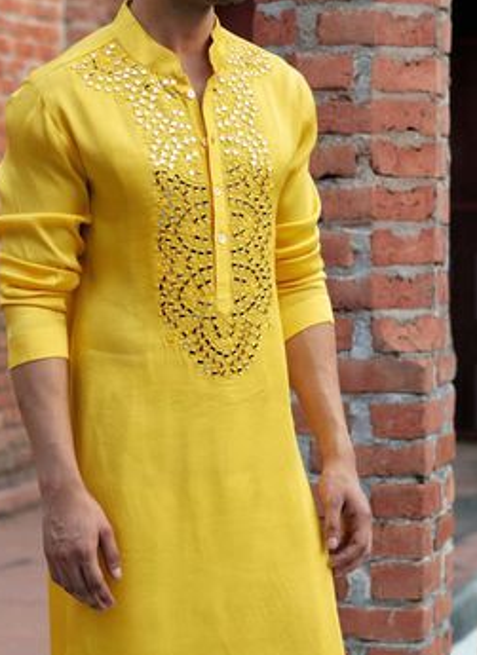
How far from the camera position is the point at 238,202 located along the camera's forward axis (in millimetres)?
3501

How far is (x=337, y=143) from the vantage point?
15.9 ft

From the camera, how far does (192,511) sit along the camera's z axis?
11.4 ft

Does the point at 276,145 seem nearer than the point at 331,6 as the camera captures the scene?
Yes

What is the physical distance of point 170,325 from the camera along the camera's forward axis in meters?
3.45

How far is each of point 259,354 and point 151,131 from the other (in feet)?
1.22

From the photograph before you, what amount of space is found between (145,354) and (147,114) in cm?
34

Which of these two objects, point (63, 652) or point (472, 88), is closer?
point (63, 652)

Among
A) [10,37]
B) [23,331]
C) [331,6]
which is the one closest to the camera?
[23,331]

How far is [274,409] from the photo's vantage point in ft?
11.7

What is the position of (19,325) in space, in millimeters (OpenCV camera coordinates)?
(-313, -3, 3417)

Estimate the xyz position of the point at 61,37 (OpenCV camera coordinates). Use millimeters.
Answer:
(-881, -1447, 11962)

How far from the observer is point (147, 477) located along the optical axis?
3.45m

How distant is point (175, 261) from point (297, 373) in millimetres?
441

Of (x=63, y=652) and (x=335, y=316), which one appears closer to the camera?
(x=63, y=652)

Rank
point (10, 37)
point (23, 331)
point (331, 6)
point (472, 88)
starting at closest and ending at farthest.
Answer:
point (23, 331) → point (331, 6) → point (10, 37) → point (472, 88)

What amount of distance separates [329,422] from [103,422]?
1.49 feet

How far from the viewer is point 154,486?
3.45 metres

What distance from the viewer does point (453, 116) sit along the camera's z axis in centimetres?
1482

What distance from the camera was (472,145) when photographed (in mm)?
14965

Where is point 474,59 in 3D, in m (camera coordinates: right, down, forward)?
(1.46, -1.65, 14.86)

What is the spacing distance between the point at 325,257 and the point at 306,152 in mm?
1133

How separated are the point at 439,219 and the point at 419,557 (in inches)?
27.9
